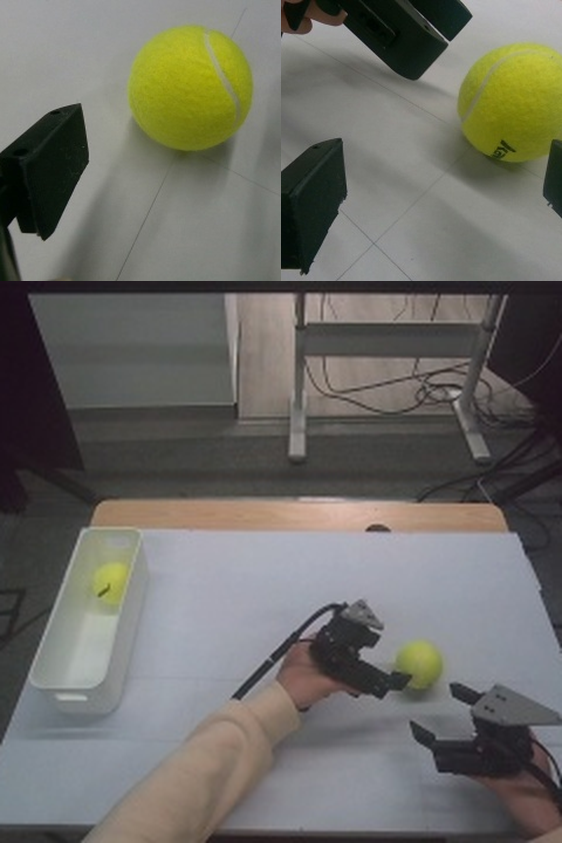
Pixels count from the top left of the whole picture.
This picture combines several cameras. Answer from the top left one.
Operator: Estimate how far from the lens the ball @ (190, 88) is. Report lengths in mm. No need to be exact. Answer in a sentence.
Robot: Seen from the camera, the ball @ (190, 88) lies at a depth of 111 millimeters.
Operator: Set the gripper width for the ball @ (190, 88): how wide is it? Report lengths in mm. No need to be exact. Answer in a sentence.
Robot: A gripper closing on the ball @ (190, 88) needs an opening of about 61 millimeters.
